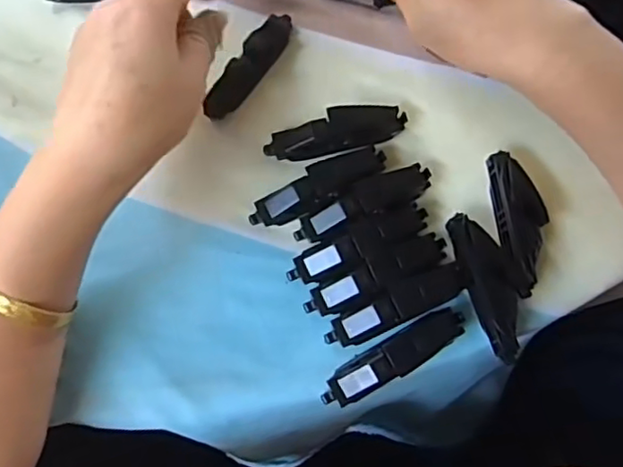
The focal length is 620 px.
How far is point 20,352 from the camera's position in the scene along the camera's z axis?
0.278 meters

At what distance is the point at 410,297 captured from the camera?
314 mm

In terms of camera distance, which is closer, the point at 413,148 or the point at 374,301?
the point at 374,301

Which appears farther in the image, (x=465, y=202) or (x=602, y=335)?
(x=602, y=335)

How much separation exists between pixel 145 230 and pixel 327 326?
11.2cm

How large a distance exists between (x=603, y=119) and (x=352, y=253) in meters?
0.142

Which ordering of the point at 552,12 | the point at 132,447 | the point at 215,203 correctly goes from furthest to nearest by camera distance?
the point at 132,447
the point at 215,203
the point at 552,12

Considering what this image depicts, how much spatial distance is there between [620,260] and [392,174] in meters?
0.133

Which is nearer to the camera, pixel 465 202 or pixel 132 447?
pixel 465 202

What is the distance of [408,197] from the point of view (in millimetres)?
344

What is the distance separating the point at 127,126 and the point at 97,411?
148mm

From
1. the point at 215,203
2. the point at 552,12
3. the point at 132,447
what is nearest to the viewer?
the point at 552,12

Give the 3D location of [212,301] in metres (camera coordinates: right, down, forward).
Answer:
(-0.053, 0.036, 0.332)

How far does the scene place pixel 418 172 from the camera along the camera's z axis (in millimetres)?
347

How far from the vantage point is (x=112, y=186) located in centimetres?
27.8

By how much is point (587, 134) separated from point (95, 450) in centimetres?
34.5

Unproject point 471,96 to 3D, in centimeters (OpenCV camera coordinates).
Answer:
(9.6, -8.2, 37.0)

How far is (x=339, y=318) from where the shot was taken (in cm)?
32.5

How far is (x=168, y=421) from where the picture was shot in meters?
0.319

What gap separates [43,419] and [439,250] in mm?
221

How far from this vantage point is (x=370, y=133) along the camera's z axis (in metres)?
0.354

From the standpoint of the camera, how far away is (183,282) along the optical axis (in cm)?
33.3

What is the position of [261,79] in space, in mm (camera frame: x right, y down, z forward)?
(-30, -93, 373)
